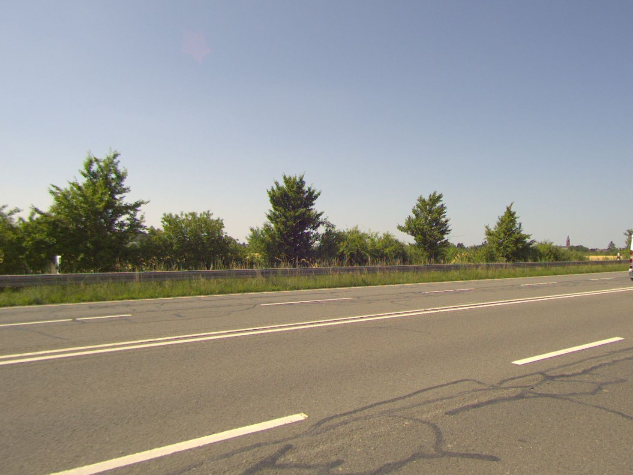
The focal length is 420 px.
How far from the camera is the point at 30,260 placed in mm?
16365

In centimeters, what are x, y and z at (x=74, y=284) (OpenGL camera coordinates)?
(-726, -135, -1290)

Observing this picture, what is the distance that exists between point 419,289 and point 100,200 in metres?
12.3

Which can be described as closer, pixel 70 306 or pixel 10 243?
pixel 70 306

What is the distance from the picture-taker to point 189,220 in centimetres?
2111

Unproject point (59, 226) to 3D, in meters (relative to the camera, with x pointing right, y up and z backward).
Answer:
(-10.31, 0.40, -17.25)

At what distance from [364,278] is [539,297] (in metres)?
7.81

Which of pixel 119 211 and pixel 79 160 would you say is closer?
pixel 79 160

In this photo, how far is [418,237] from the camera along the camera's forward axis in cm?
2823

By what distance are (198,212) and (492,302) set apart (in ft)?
47.9

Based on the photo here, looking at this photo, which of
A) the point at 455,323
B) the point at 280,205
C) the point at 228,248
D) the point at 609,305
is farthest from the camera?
the point at 280,205

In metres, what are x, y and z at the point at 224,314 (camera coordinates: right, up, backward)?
(-1.88, -1.53, -8.73)

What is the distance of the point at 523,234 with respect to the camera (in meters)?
33.7

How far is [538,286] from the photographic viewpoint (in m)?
14.8

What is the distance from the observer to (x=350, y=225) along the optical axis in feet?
81.3

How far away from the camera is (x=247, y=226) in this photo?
75.2ft

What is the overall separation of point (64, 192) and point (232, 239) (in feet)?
25.0

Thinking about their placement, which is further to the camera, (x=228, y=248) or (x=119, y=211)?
(x=228, y=248)

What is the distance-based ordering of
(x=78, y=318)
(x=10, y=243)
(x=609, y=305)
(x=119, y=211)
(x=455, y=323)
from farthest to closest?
(x=119, y=211) > (x=10, y=243) > (x=609, y=305) > (x=78, y=318) > (x=455, y=323)

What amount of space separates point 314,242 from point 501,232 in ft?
58.6

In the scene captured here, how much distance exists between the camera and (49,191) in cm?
1757

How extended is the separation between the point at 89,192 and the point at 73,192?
52.2 inches

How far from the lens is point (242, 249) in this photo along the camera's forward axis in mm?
21633
